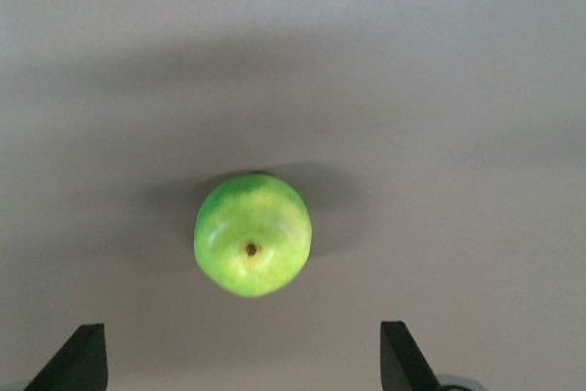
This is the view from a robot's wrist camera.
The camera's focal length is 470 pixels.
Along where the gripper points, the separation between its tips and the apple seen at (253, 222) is 13.5 cm.
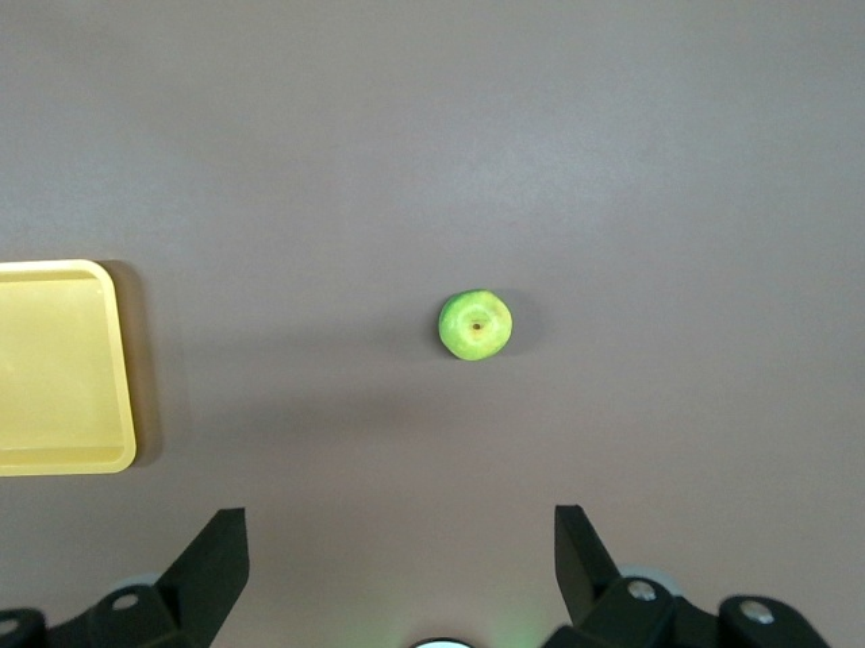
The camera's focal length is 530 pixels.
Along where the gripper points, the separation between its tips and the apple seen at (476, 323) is 40.2 cm.
